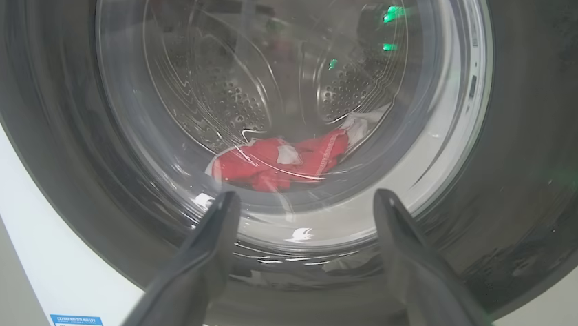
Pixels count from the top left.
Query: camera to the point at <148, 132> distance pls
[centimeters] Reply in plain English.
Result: 34.3 cm.
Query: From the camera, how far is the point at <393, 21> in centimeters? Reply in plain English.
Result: Somewhere near 30.8 cm.
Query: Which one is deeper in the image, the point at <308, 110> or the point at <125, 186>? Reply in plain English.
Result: The point at <308, 110> is the farther one.
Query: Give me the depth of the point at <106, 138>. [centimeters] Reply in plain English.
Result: 31.7 cm or so.
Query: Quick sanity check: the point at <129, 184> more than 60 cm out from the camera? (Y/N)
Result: N
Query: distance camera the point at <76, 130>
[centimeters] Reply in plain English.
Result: Roughly 30.1 cm from the viewpoint.
